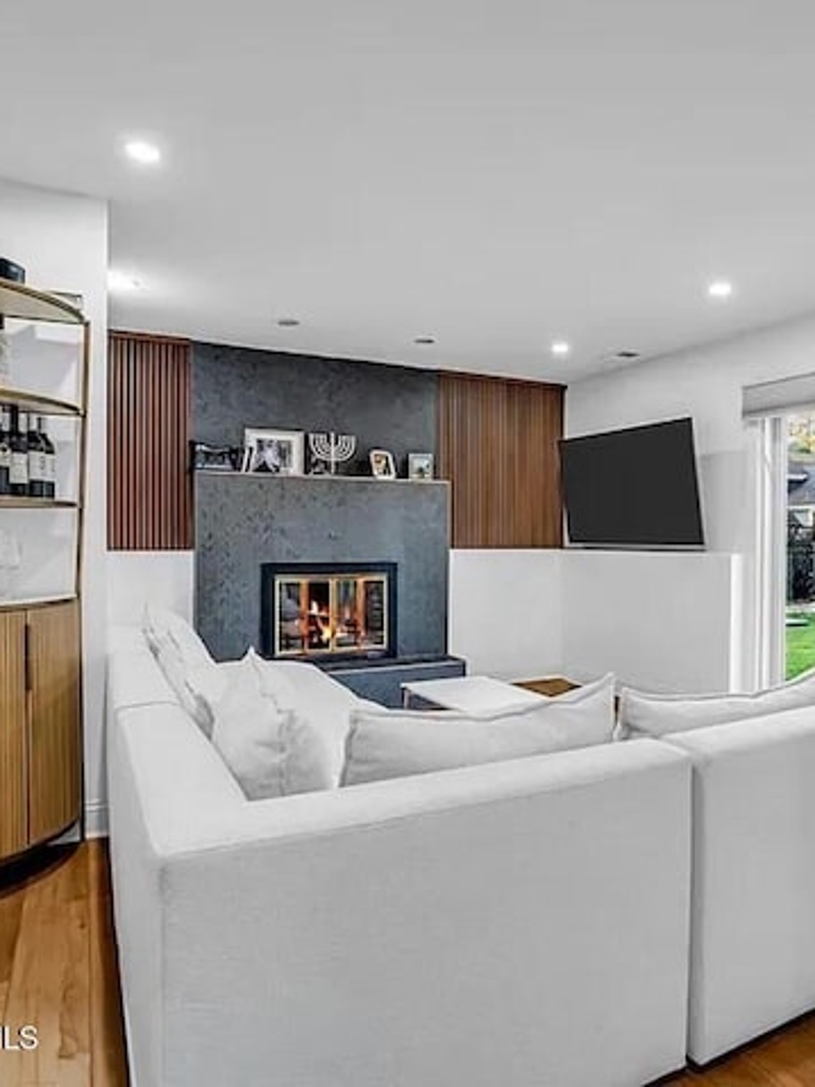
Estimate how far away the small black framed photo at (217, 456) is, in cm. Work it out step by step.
Opposite edges: (190, 455), (244, 457)
Actual size: about 35.3 cm
Size in the image = sqrt((244 - 190)^2 + (457 - 455)^2) = 54 px
Focal length: about 810 px
Distance from the camera = focal length * actual size / size in the image = 810 * 35.3 / 54 = 529.5 cm
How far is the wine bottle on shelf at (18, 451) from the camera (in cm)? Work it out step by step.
Opposite edges: (18, 408), (18, 496)
Actual size: about 29.3 cm
Size in the image = 496 - 408 = 88 px
Distance from the camera = focal length * actual size / size in the image = 810 * 29.3 / 88 = 269.7 cm
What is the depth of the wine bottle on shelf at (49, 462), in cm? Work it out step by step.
Opposite edges: (46, 417), (51, 498)
Actual size: about 28.4 cm
Size in the image = sqrt((51 - 46)^2 + (498 - 417)^2) = 81 px
Distance from the camera = focal length * actual size / size in the image = 810 * 28.4 / 81 = 284.0 cm
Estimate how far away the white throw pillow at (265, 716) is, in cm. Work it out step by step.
Opposite edges: (247, 654), (332, 787)
Actual size: about 30.6 cm
Size in the image = sqrt((332 - 247)^2 + (787 - 654)^2) = 158 px
Distance from the camera = focal length * actual size / size in the image = 810 * 30.6 / 158 = 156.9 cm
